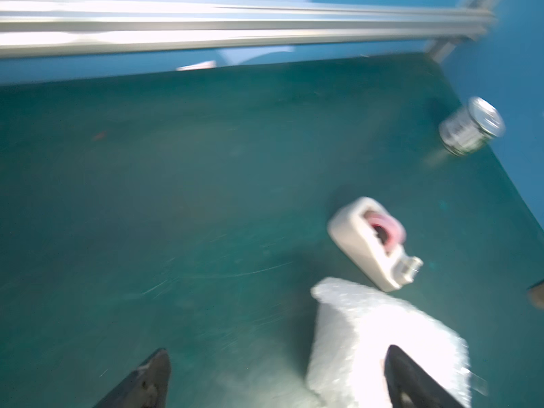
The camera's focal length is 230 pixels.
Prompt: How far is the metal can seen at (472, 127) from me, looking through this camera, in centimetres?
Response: 39.1 centimetres, roughly.

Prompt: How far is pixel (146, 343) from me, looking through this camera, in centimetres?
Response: 21.8 centimetres, roughly.

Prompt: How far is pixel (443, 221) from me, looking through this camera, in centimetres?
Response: 36.9 centimetres, roughly.

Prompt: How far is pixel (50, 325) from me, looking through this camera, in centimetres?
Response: 20.6 centimetres, roughly.

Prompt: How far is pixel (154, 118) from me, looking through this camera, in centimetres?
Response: 29.1 centimetres, roughly.

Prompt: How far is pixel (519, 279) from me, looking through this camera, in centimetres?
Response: 37.7 centimetres, roughly.

